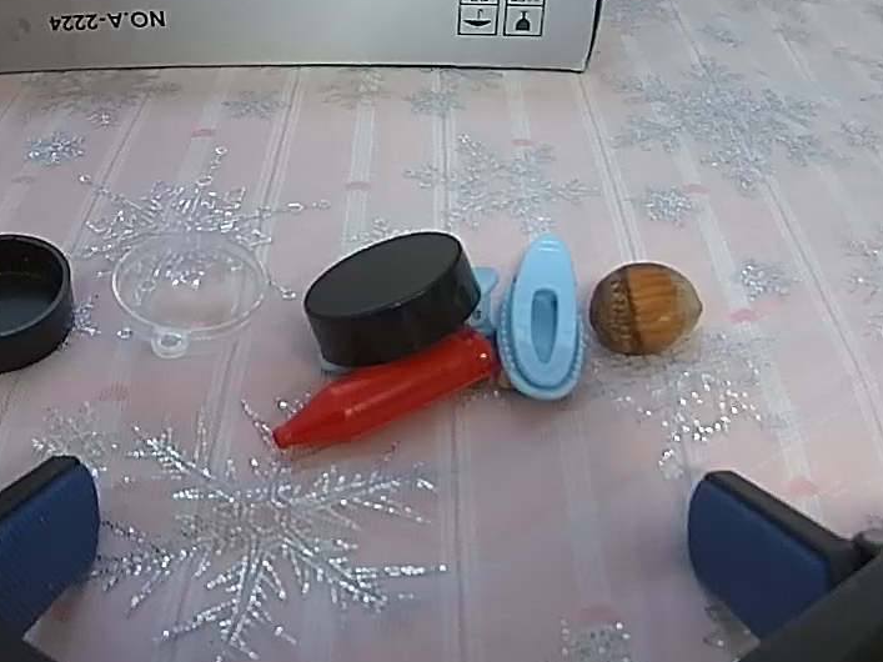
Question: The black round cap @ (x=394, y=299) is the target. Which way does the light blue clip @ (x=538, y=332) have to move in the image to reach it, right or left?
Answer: Left.

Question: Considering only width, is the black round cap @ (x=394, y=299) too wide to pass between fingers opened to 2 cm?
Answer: Yes.

